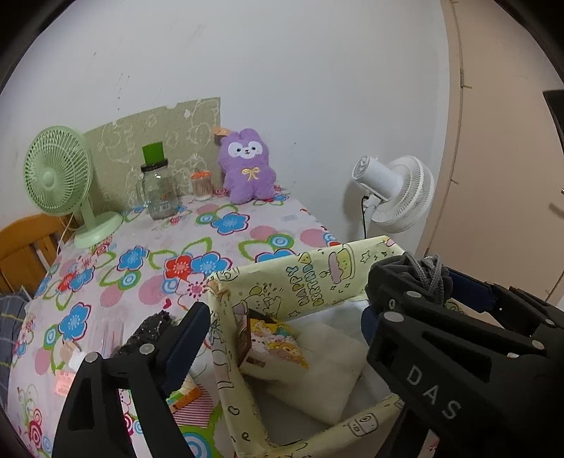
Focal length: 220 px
Hey, how wide's the purple plush rabbit at pixel (247, 166)?
12 centimeters.

Could you tell me how far apart the small jar at pixel (202, 185) and the yellow cartoon-print box at pixel (317, 282) really are?
45 centimeters.

Distance of the floral tablecloth at pixel (141, 261) from the lens?
34 centimeters.

